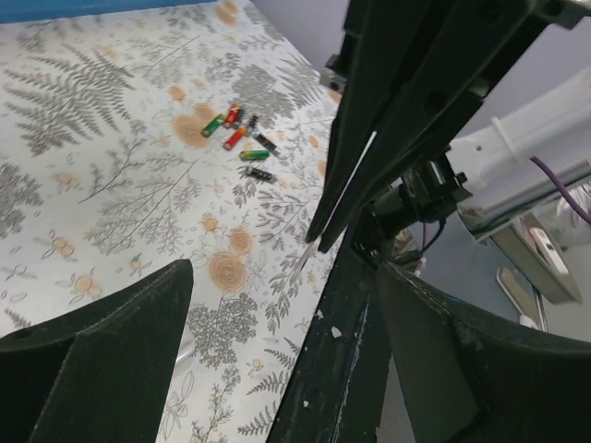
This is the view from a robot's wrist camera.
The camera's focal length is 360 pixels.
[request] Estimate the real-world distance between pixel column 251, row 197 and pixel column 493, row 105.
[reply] About 0.521 metres.
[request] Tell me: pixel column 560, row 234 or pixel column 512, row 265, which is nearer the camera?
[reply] It looks like pixel column 512, row 265 is nearer.
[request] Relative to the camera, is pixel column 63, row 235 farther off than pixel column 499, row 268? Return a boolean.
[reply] false
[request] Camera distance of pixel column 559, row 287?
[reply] Its depth is about 0.879 metres.
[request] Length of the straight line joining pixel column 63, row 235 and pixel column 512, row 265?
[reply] It comes to 0.934 metres.
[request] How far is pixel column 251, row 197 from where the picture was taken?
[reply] I'd say 0.427 metres.
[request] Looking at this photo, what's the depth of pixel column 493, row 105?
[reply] Close to 0.665 metres.
